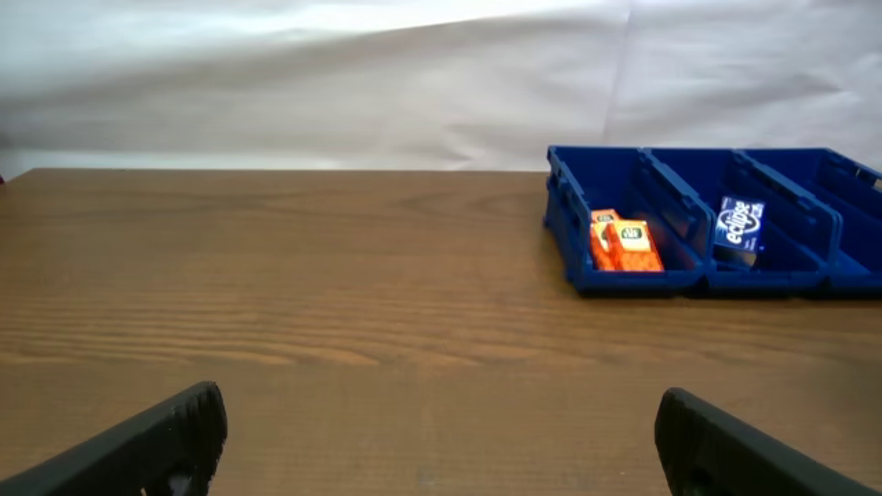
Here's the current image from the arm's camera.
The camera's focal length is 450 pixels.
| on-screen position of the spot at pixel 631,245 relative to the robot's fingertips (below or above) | above |
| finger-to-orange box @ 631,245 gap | 33.7cm |
